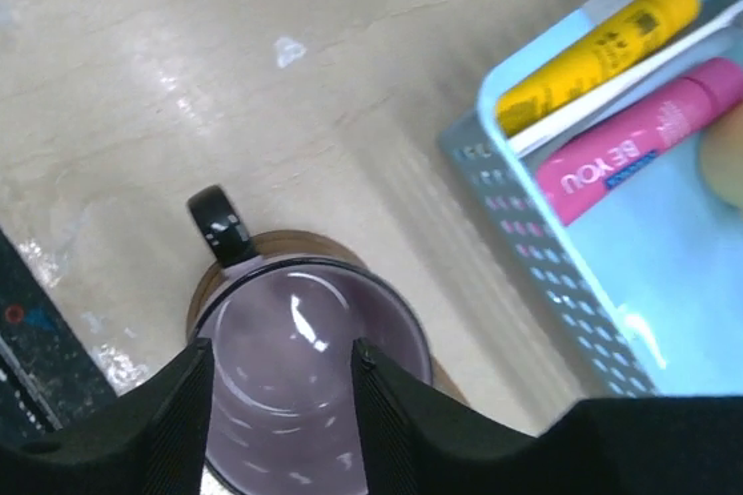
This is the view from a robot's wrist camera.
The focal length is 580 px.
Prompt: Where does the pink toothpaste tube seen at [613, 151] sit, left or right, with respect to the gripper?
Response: Right

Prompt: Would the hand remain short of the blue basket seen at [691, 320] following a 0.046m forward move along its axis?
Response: Yes

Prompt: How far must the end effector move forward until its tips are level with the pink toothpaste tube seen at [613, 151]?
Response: About 0.157m

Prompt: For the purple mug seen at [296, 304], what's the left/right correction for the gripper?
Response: 0.005m to the right

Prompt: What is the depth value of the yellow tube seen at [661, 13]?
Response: About 0.301m

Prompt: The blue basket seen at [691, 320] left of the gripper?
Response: No

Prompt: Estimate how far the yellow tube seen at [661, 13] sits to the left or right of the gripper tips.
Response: 0.199m to the right

